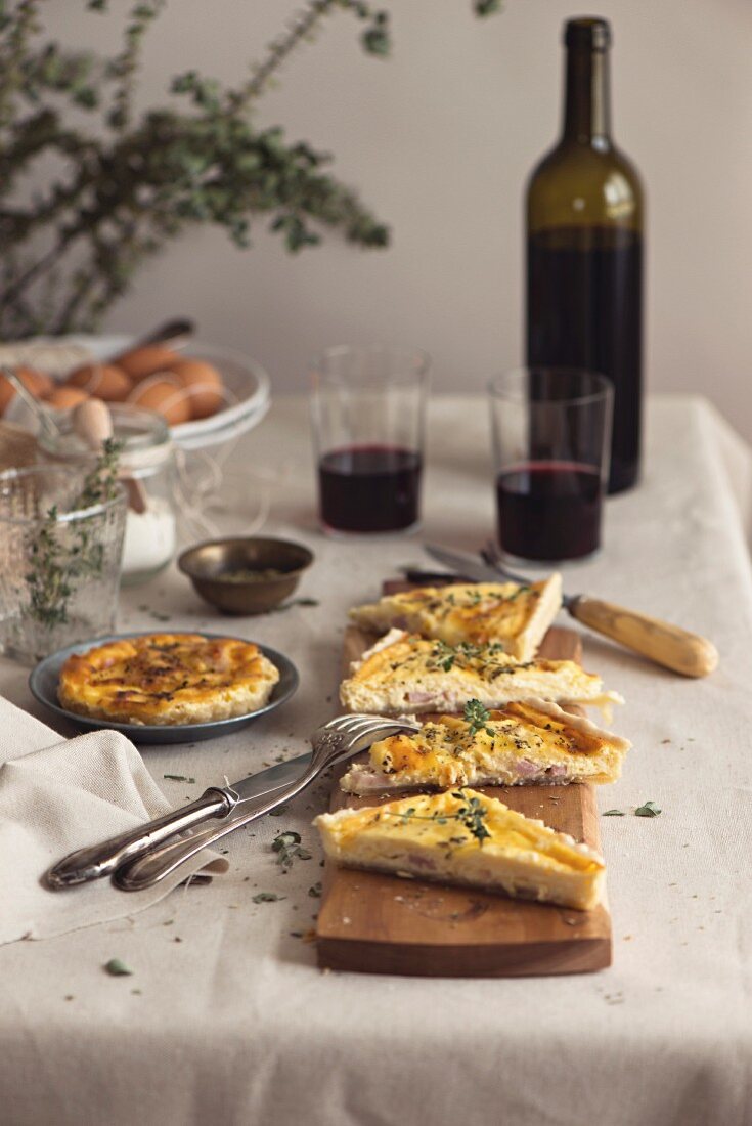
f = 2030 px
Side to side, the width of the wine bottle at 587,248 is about 8 centimeters.
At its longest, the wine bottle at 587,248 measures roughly 31 centimeters.
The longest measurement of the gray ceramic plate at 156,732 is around 13 centimeters.
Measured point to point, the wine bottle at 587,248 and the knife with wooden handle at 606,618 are 31 centimeters apart.
